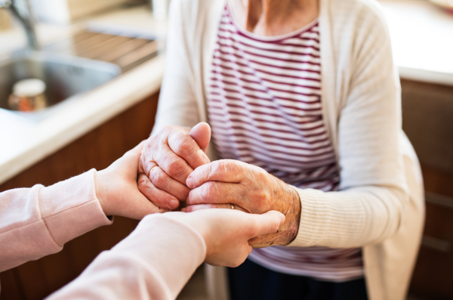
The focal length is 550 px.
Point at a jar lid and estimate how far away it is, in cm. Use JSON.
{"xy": [29, 88], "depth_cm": 125.9}
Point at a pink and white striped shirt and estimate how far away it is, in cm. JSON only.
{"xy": [278, 128], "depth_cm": 96.1}
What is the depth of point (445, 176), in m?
1.229
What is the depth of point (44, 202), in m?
0.763
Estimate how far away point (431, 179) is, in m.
1.252
